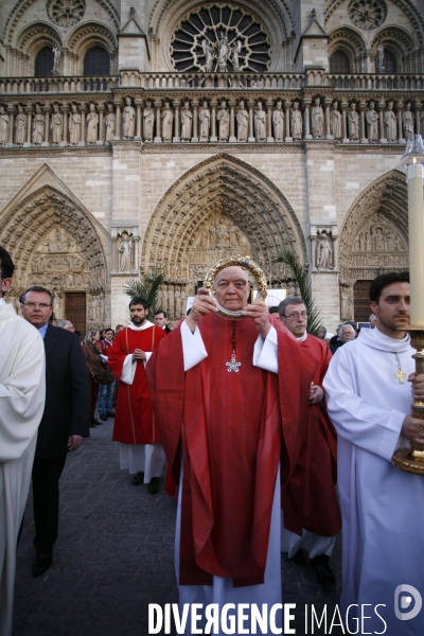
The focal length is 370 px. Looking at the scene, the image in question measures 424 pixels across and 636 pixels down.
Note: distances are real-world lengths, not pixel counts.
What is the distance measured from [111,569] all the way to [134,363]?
2.31 m

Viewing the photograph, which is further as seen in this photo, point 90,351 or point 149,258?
point 149,258

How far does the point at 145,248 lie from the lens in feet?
43.9

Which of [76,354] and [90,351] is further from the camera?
[90,351]

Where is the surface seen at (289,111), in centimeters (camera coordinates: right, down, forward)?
(288, -762, 1366)

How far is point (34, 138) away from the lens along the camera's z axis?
13.7 m

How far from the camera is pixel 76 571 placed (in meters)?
2.73

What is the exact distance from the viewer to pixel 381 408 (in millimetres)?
1910

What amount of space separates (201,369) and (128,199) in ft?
40.6

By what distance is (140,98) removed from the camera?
13367 millimetres

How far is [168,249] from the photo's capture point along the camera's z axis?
14.0 m

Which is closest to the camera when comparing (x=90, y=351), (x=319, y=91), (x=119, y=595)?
(x=119, y=595)

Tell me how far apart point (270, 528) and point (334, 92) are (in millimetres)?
15459

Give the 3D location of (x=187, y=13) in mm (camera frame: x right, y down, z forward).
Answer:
(-1065, -13031, 15812)

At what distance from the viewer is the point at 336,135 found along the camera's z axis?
45.1ft

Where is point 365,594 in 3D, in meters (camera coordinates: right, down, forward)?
(0.76, 1.37, 1.83)

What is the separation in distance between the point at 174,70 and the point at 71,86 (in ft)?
14.5

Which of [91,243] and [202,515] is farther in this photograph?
[91,243]

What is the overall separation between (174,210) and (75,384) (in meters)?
11.9

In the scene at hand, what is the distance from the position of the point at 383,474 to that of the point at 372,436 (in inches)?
9.0

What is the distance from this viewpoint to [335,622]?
2.30 meters

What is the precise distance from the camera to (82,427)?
9.56ft

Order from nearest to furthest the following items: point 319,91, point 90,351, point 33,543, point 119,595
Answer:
point 119,595 < point 33,543 < point 90,351 < point 319,91
